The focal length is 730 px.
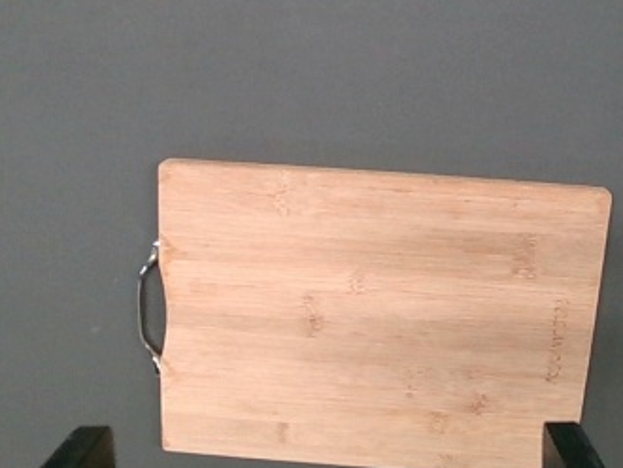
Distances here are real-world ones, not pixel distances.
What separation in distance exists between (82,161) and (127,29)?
106 millimetres

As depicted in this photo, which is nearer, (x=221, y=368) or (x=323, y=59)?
(x=323, y=59)

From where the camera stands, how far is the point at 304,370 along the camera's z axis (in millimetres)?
583

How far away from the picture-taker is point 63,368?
616 millimetres

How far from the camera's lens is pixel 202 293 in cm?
57.4

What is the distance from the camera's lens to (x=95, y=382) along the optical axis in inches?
24.27

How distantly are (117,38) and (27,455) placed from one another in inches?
14.07

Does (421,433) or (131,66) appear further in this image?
(421,433)

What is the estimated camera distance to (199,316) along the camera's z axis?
580 mm

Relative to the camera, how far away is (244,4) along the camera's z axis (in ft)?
1.70

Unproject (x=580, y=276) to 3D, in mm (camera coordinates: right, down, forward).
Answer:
(200, 32, 531)

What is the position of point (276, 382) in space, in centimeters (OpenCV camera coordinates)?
(-2.7, 11.6, 58.9)

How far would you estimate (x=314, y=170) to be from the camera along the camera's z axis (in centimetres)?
53.8

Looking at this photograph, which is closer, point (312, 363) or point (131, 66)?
point (131, 66)

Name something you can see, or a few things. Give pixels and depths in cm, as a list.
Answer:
- bamboo cutting board [374,316]: 56.2 cm

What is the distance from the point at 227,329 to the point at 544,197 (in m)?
0.26

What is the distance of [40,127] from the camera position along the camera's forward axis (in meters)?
0.56

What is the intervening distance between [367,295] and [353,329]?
30 mm
